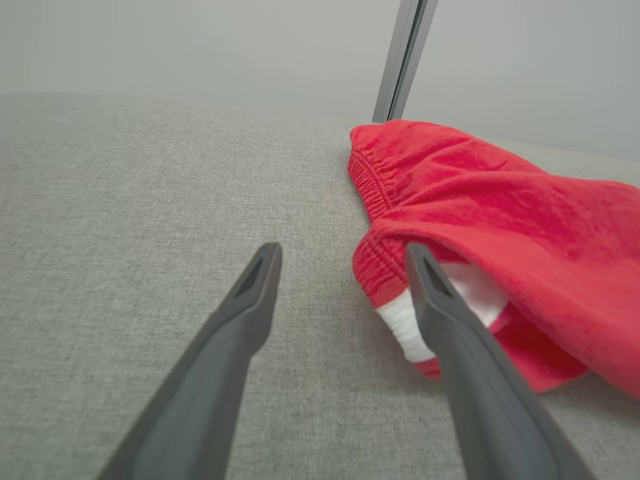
viewer distance to the spot at pixel 518,32 - 21.0 in
lens-to-spot at pixel 253,432 distance - 4.8 in
distance the spot at pixel 253,432 to the spot at pixel 58,48 - 28.2 in
the spot at pixel 290,359 distance from viewpoint - 5.5 in
farther object (the spot at pixel 8,417 | the spot at pixel 58,48) - the spot at pixel 58,48
